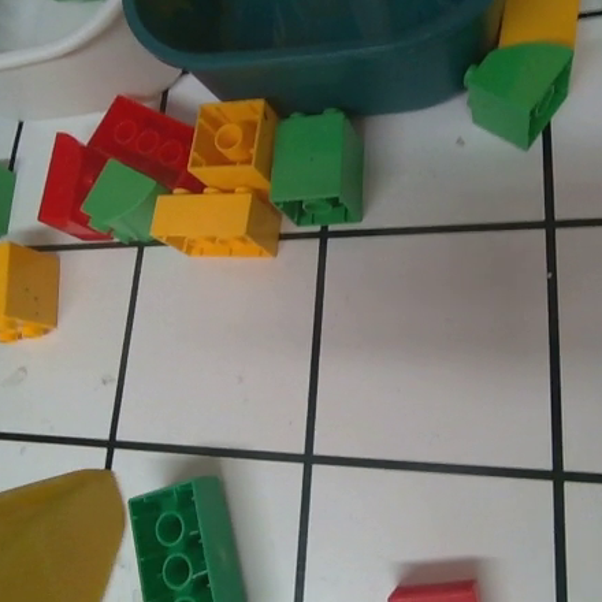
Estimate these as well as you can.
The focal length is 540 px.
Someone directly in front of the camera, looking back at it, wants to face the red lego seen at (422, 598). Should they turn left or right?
left
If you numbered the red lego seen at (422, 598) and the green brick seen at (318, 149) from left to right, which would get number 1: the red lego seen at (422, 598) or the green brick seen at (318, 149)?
the green brick
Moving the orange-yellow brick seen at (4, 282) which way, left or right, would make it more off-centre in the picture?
left
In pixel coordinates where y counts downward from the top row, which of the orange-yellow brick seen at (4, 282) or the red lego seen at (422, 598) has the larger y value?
the red lego
